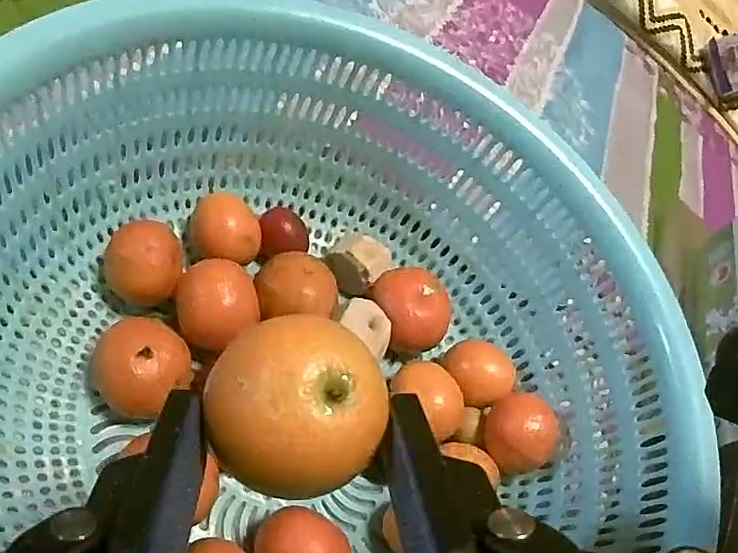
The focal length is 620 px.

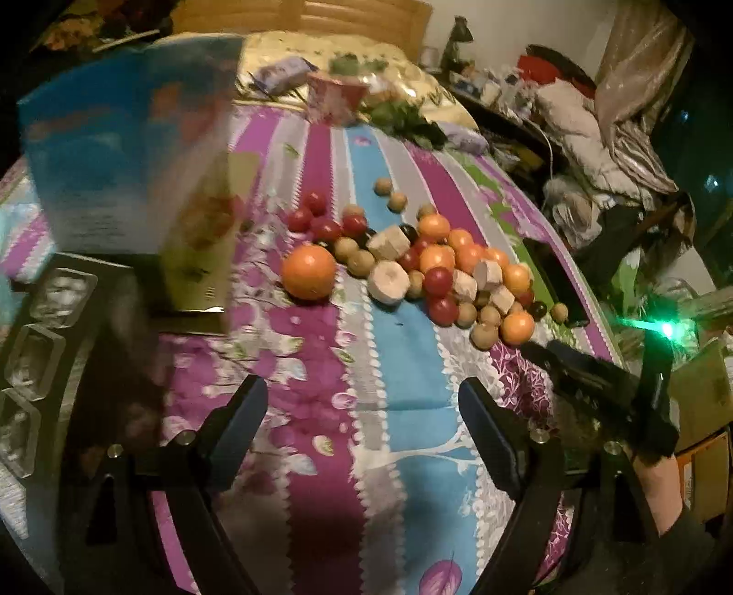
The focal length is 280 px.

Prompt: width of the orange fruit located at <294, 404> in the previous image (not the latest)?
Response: Approx. 1.4 inches.

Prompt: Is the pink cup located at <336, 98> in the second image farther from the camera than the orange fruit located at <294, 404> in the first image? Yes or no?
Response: Yes.

